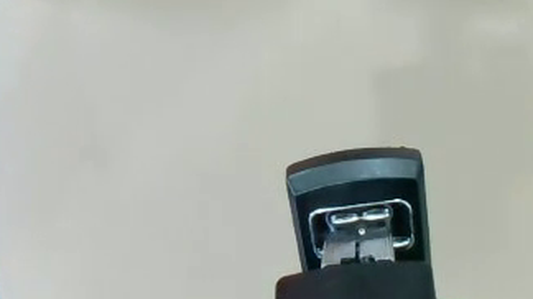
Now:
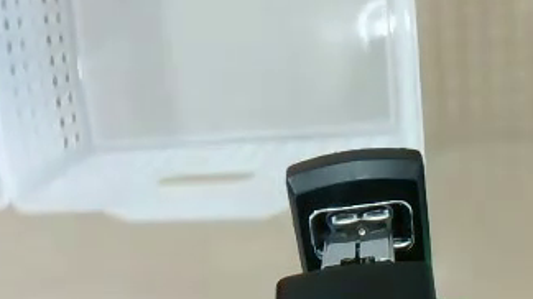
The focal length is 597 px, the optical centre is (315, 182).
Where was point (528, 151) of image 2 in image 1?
out of view
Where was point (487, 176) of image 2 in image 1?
out of view
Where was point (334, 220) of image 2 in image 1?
moved
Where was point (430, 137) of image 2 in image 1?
out of view
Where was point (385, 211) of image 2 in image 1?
moved
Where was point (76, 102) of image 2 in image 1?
out of view
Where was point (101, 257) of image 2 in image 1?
out of view
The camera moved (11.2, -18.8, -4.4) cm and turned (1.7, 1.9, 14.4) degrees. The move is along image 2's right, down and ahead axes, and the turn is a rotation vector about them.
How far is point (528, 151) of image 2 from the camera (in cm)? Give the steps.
In image 1: out of view, so can't triangulate
Depth by eye ≈ 31.7 cm
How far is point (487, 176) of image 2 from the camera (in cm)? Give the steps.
In image 1: out of view, so can't triangulate
Depth by eye ≈ 32.5 cm
